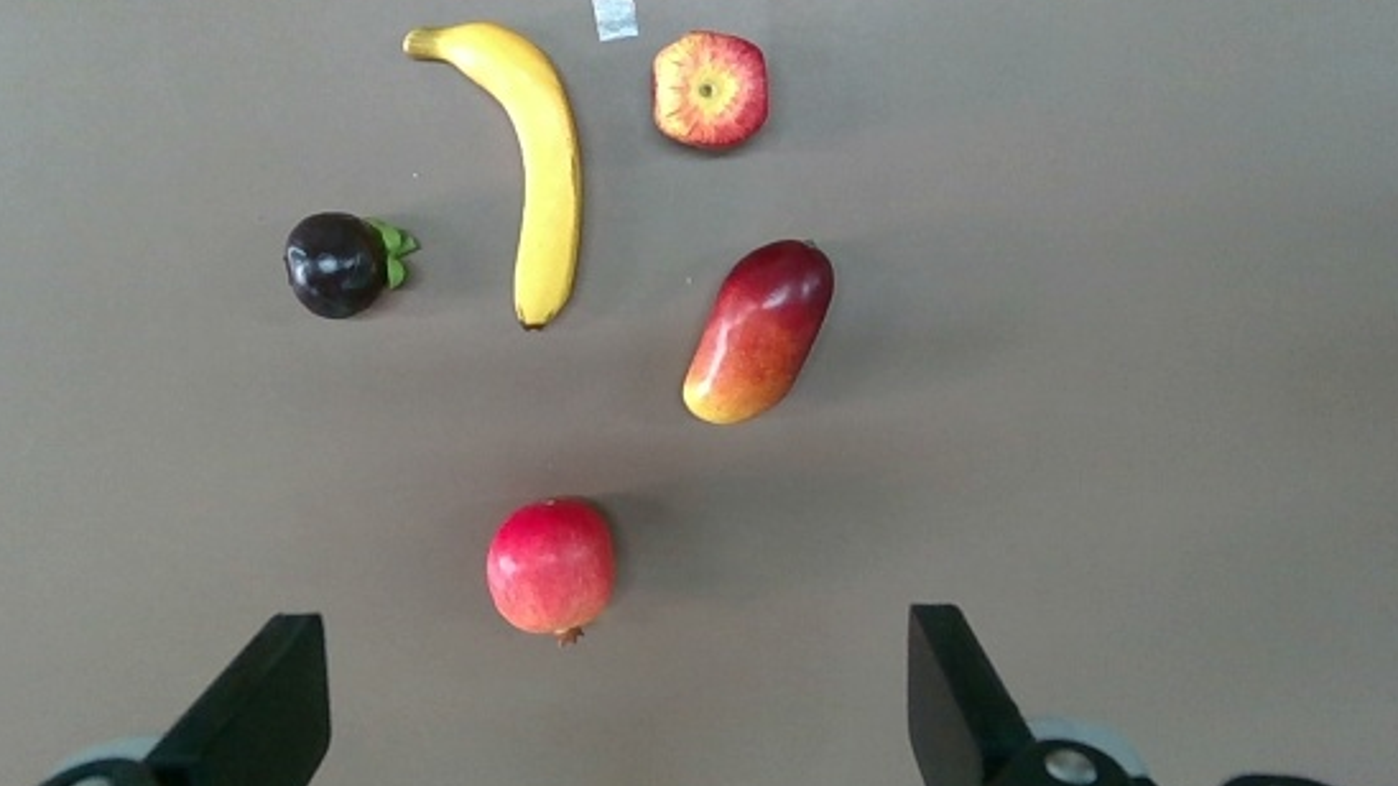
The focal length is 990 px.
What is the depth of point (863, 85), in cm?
60.1
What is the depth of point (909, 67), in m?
0.600
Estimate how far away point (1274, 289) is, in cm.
61.8
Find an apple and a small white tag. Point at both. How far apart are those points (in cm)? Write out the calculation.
Apple: at (710, 80), depth ~ 54.6 cm
Small white tag: at (613, 6), depth ~ 59.4 cm
Offset in the image plane ~ 7.8 cm
Depth offset = 59.4 - 54.6 = 4.8 cm
Straight-line distance = sqrt(offset in the image plane**2 + depth offset**2) = sqrt(7.8**2 + 4.8**2) = 9.2 cm
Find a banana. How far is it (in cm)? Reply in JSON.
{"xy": [488, 54], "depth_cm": 57.1}
